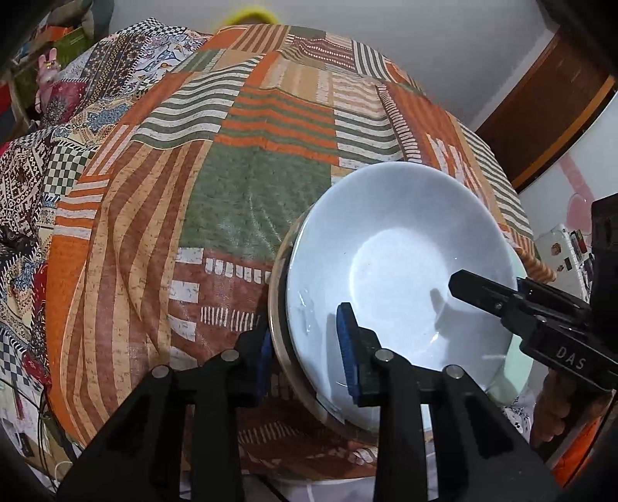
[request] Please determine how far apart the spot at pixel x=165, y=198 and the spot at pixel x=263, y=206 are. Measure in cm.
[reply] 7.6 cm
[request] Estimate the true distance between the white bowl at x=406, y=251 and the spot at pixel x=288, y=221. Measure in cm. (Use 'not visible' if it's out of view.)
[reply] 8.3 cm
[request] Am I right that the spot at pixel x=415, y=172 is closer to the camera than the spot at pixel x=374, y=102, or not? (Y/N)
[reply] Y
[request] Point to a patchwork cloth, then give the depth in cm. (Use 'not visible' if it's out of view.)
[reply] x=251, y=193, 16.5 cm
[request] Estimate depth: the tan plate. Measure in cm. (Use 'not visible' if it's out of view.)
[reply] 9.6 cm
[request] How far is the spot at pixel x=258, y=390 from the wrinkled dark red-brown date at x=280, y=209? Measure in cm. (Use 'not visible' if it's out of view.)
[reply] not visible
